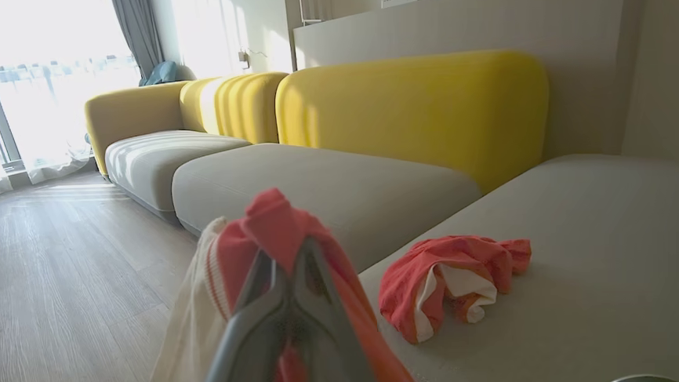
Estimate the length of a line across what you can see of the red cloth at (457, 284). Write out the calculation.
Physical size ≈ 12.1 cm
Opposite edges: (440, 237), (471, 322)
Size in the image = √((471 − 440)² + (322 − 237)²) = 90 px
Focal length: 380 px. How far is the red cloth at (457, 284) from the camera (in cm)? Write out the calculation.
Distance = focal length × physical size / size in the image = 380 × 12.1 / 90 = 51.1 cm
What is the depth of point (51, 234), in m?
2.123
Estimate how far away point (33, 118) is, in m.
3.315
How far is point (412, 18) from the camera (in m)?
1.548
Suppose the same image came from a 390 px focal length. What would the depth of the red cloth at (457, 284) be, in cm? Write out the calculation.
Distance = focal length × physical size / size in the image = 390 × 12.1 / 90 = 52.4 cm
